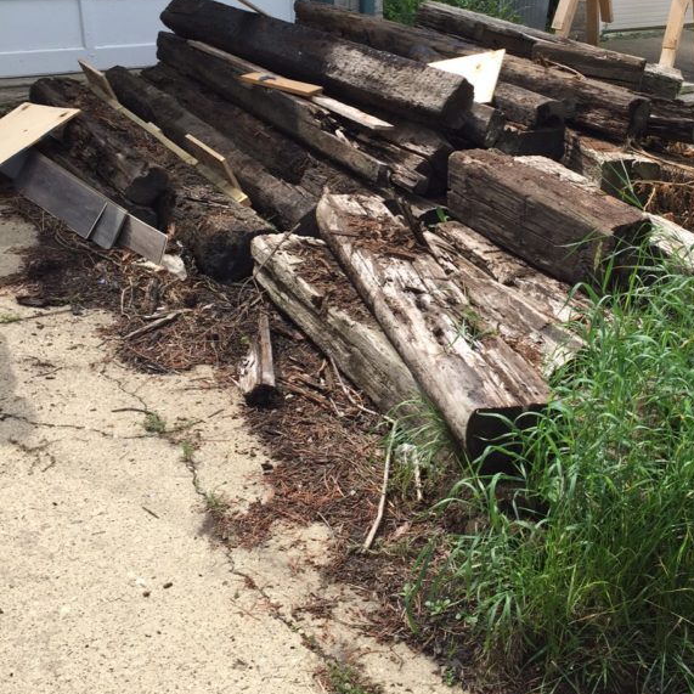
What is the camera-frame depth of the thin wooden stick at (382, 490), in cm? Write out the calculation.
Edge pixels: (397, 424), (365, 553)
Physical size parallel to the image plane ≈ 38.1 cm
Size in the image = √((397 − 365)² + (553 − 424)²) = 133 px
Focal length ≈ 1070 px
Distance = focal length × physical size ÷ size in the image = 1070 × 38.1 ÷ 133 = 306.5 cm
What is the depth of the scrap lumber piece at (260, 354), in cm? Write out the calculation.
Edge pixels: (260, 314), (270, 406)
Physical size parallel to the image plane ≈ 32.7 cm
Size in the image = √((270 − 260)² + (406 − 314)²) = 93 px
Distance = focal length × physical size ÷ size in the image = 1070 × 32.7 ÷ 93 = 376.2 cm
